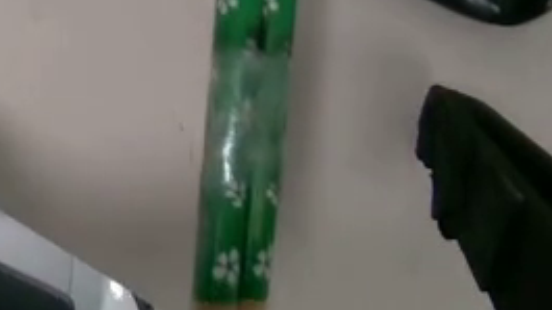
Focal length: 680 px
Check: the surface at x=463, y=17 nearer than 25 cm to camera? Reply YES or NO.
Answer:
YES.
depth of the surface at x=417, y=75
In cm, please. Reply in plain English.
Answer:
Looking through the camera, the surface at x=417, y=75 is about 12.9 cm away.
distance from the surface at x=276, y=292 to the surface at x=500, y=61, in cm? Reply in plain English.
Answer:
Going straight from the surface at x=276, y=292 to the surface at x=500, y=61 covers 5.7 cm.
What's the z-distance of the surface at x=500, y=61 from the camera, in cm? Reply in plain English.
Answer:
Relative to the camera, the surface at x=500, y=61 sits at a depth of 13.0 cm.
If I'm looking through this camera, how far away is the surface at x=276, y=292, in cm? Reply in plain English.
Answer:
The z-distance from the camera to the surface at x=276, y=292 is 13.0 cm.
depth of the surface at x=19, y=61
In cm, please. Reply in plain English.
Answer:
The estimated depth of the surface at x=19, y=61 from the camera is 11.7 cm.
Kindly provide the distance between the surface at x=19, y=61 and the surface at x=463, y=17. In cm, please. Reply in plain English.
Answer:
The vector from the surface at x=19, y=61 to the surface at x=463, y=17 has a length of 7.9 cm.
